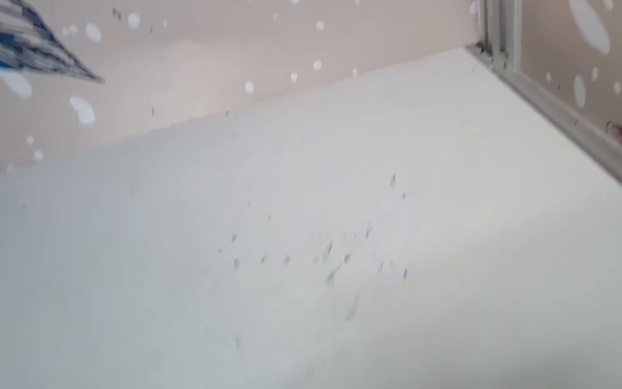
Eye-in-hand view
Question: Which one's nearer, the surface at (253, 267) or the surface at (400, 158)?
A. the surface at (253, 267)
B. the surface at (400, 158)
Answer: A. the surface at (253, 267)

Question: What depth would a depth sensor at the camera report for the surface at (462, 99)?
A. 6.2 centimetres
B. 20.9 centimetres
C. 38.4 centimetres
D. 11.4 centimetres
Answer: C. 38.4 centimetres

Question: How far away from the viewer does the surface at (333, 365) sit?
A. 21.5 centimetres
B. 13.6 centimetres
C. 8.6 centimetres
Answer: A. 21.5 centimetres

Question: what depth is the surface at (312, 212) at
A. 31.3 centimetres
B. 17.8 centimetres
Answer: A. 31.3 centimetres

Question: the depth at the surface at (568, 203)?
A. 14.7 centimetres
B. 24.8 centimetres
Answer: B. 24.8 centimetres

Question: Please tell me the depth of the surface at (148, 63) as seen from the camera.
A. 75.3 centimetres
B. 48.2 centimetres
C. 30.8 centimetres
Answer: B. 48.2 centimetres

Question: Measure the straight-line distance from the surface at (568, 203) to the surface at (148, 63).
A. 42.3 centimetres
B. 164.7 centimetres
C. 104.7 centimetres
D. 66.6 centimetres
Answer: A. 42.3 centimetres

